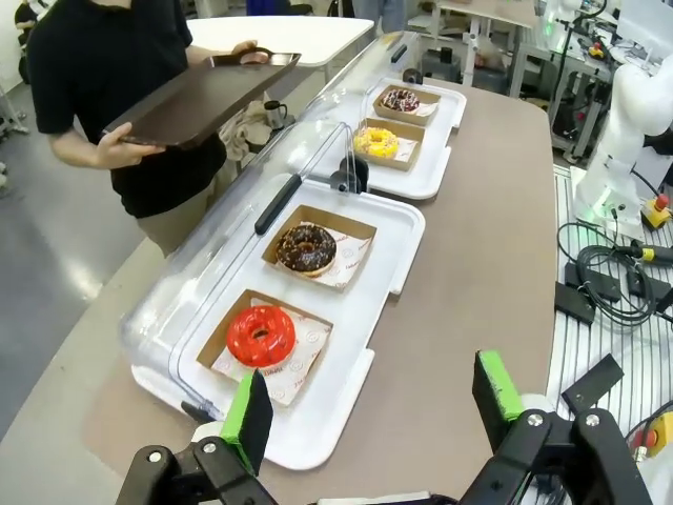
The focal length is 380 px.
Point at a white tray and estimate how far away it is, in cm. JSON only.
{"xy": [307, 428], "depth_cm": 43.5}
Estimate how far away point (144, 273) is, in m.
1.713
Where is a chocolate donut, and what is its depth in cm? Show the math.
Pixel: (307, 247)
Edges: (283, 237), (332, 261)
Apparent span = √((332 − 283)² + (261 − 237)²) = 55 px
Physical span ≈ 8.8 cm
Distance = focal length × physical span / apparent span = 380 × 8.8 / 55 = 60.8 cm
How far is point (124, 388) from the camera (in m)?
0.467
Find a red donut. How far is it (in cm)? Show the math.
Pixel: (260, 336)
Edges: (227, 337), (294, 337)
Apparent span = 294 − 227 = 67 px
Physical span ≈ 9.0 cm
Distance = focal length × physical span / apparent span = 380 × 9.0 / 67 = 51.0 cm
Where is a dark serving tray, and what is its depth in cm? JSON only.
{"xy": [185, 110], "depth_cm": 64.4}
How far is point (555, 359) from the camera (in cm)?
63.0
